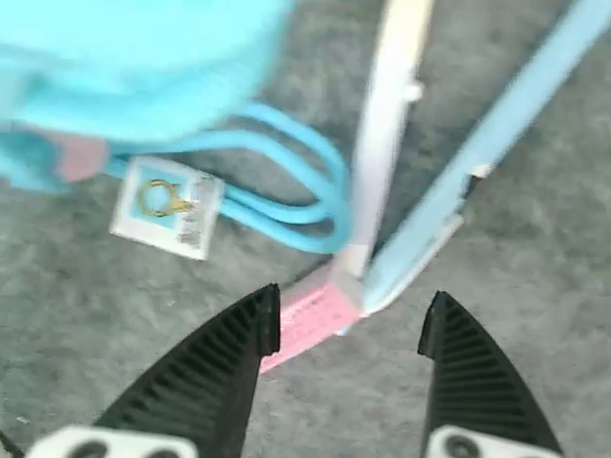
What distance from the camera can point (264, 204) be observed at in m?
0.15

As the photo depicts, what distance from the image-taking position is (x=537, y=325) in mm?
160

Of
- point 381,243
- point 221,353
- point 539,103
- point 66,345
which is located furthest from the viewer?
point 66,345

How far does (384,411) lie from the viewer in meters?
0.18

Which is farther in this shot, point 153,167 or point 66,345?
point 66,345

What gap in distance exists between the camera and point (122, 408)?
3.24 inches

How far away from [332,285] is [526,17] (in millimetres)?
103

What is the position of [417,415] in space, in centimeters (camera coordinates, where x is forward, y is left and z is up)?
(17.6, -4.5, -7.5)

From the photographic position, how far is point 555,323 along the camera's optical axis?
0.16 metres

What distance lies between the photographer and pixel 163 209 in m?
0.15

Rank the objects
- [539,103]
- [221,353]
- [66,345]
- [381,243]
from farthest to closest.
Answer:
[66,345]
[381,243]
[539,103]
[221,353]

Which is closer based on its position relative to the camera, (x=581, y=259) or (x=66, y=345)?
(x=581, y=259)

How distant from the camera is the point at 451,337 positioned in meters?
0.11

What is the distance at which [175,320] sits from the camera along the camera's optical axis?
175mm

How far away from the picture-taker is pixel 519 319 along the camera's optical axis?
6.32 inches

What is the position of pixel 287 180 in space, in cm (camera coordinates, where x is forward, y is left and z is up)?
(15.5, 0.6, 1.7)

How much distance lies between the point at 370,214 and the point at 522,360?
0.08 m

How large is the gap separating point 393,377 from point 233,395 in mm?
99

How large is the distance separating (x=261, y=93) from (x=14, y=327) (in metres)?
0.14

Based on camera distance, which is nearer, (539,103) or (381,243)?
(539,103)

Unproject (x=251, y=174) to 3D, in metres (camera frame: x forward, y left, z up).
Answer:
(0.156, 0.019, 0.019)
